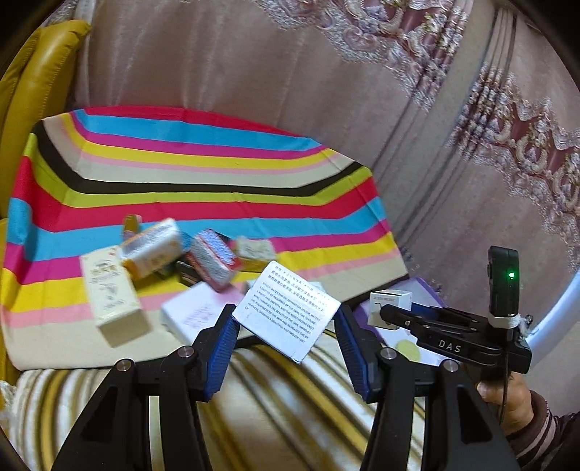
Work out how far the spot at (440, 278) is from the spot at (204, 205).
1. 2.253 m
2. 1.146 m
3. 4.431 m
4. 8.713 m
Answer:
2. 1.146 m
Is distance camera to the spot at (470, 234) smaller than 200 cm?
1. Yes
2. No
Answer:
1. Yes
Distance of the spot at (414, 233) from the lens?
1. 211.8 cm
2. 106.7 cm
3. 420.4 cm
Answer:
2. 106.7 cm
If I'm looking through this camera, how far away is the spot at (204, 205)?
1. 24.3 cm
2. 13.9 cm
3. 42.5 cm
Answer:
3. 42.5 cm
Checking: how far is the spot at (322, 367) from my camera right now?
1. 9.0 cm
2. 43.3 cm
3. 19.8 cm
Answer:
3. 19.8 cm
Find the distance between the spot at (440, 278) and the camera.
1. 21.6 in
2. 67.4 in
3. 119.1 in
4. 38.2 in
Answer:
4. 38.2 in
